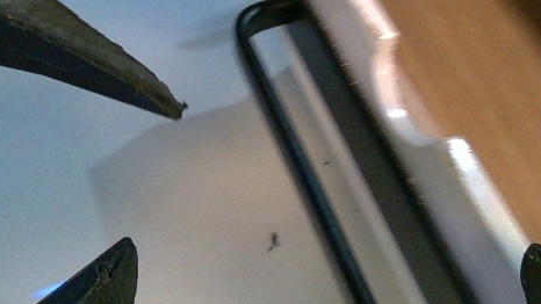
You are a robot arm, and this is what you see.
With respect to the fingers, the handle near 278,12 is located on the left.
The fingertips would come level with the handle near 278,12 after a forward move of 5.3 inches.
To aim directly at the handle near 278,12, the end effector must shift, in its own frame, up.
